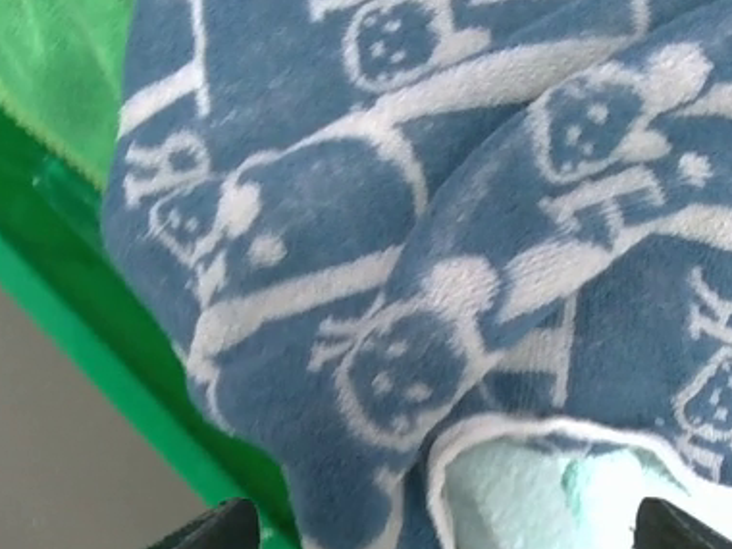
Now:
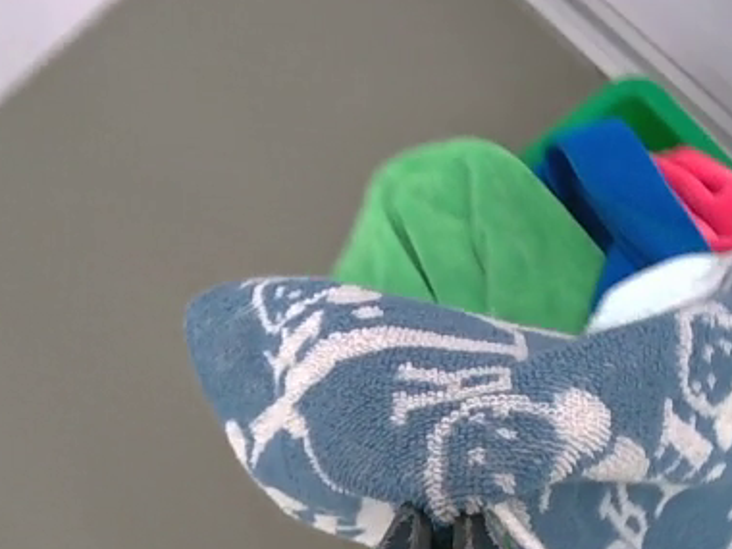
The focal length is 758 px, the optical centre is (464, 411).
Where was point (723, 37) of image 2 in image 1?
out of view
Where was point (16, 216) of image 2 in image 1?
out of view
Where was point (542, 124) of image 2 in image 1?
out of view
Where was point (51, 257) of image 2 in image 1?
out of view
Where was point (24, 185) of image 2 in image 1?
out of view
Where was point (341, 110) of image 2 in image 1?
out of view
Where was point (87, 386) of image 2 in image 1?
out of view
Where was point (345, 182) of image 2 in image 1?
out of view
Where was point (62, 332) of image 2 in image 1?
out of view
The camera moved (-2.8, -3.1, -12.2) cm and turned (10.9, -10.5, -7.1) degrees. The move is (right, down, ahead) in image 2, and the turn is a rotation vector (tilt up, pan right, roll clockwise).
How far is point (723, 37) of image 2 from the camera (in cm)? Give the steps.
Match in image 1: out of view, so can't triangulate
Estimated depth ≈ 43.2 cm
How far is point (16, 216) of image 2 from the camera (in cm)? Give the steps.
Match in image 1: out of view, so can't triangulate
Estimated depth ≈ 52.4 cm
